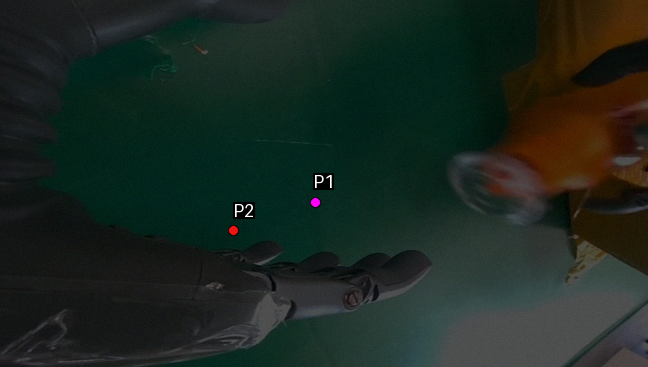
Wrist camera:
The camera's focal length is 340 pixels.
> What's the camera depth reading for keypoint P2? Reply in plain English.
Seen from the camera, keypoint P2 lies at a depth of 22.7 centimetres.
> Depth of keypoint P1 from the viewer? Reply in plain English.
Seen from the camera, keypoint P1 lies at a depth of 24.3 centimetres.
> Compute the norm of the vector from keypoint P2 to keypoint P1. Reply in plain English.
The real-world distance between keypoint P2 and keypoint P1 is approximately 5.9 centimetres.
